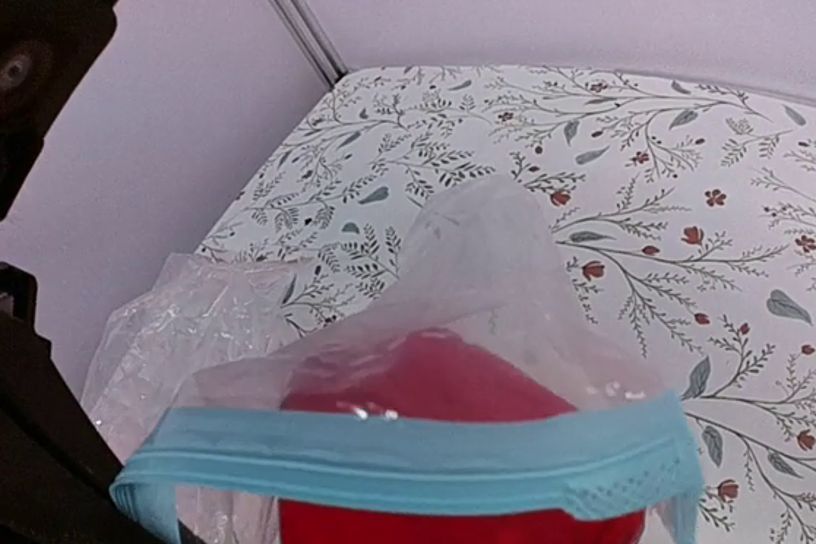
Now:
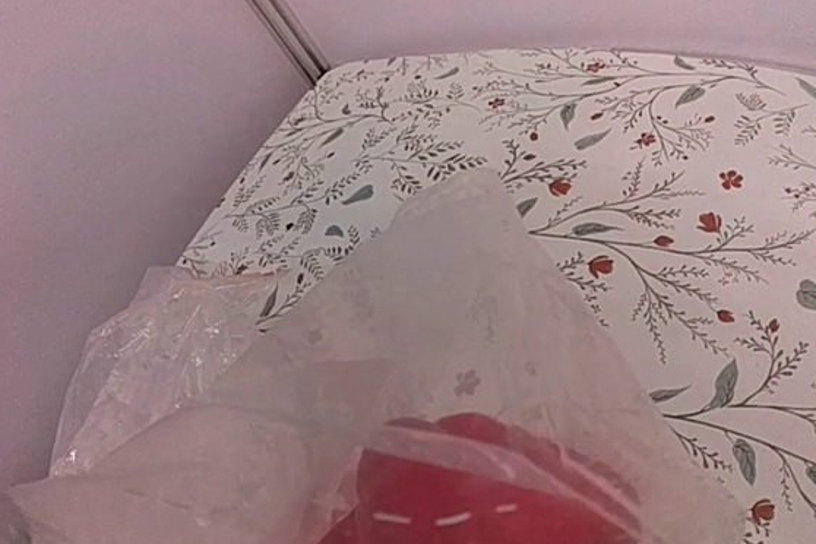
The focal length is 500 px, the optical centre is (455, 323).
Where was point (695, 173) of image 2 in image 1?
[683, 190]
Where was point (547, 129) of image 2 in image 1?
[551, 143]
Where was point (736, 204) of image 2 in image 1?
[718, 219]
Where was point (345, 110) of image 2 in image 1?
[363, 114]
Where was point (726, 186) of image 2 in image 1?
[710, 203]
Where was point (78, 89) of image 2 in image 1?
[109, 80]
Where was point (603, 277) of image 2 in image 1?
[594, 280]
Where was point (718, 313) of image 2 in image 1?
[696, 316]
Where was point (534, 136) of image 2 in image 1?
[539, 150]
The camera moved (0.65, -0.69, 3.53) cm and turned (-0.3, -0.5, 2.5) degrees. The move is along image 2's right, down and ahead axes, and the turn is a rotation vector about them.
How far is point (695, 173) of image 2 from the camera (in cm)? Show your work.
In image 1: (683, 190)
Lens distortion: too large to triangulate
Estimated depth ≈ 29.1 cm
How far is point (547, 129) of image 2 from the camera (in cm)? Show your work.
In image 1: (551, 143)
Lens distortion: too large to triangulate
Estimated depth ≈ 36.2 cm
